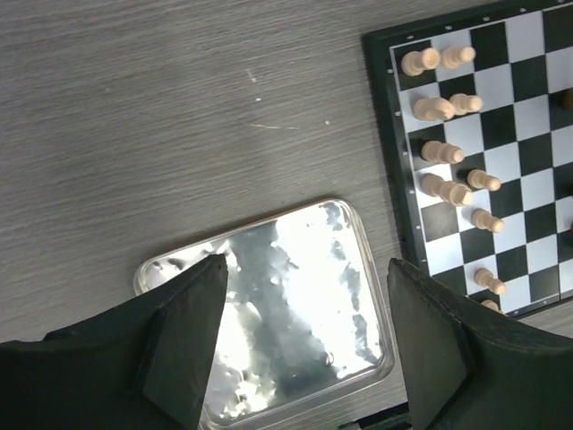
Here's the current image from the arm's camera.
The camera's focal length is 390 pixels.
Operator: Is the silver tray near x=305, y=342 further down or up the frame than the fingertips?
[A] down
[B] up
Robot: [A] down
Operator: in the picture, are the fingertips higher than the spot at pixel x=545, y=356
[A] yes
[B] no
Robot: [A] yes
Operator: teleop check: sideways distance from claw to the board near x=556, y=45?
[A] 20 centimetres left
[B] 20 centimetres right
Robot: [B] 20 centimetres right
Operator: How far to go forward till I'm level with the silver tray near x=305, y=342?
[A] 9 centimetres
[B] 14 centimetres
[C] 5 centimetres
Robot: [C] 5 centimetres
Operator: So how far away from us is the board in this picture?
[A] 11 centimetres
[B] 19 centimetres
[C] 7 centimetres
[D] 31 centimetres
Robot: [D] 31 centimetres
